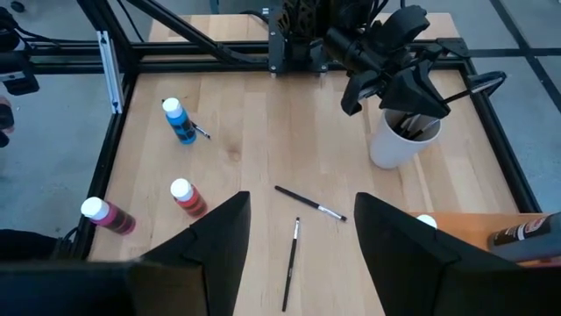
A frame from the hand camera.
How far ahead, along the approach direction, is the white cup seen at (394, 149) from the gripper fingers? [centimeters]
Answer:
Around 32.3 cm forward.
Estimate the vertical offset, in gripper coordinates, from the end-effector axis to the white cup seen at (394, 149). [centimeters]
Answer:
It's 9.1 cm down in the gripper's frame.
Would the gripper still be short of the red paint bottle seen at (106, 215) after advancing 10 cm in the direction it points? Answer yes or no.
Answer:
yes
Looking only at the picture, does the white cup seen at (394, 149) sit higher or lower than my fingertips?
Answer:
The white cup seen at (394, 149) is higher in the picture.
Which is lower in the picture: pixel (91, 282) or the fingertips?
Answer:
In the picture, pixel (91, 282) appears lower than the fingertips.
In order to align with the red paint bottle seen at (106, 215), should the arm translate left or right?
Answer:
Left for the red paint bottle seen at (106, 215).
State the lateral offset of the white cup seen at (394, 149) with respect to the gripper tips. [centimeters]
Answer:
About 17.0 cm to the right.
